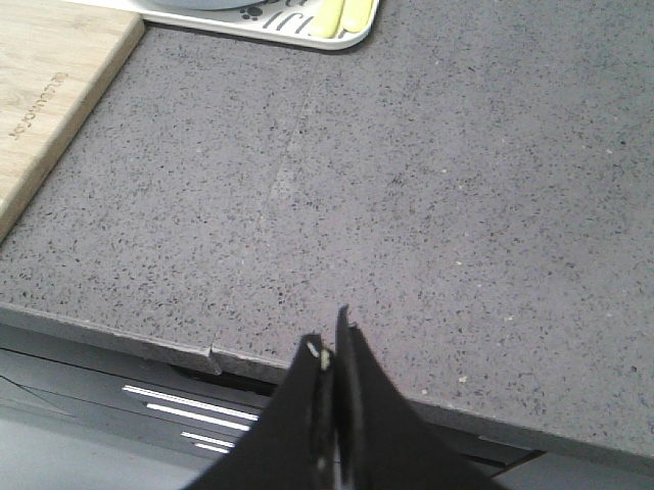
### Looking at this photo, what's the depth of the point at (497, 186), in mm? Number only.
345

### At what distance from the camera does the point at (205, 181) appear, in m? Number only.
0.349

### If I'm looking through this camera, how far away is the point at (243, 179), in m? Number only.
0.349

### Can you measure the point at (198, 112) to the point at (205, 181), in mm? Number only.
67

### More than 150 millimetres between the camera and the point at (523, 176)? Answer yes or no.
yes

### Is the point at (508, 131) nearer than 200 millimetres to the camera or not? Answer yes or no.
no

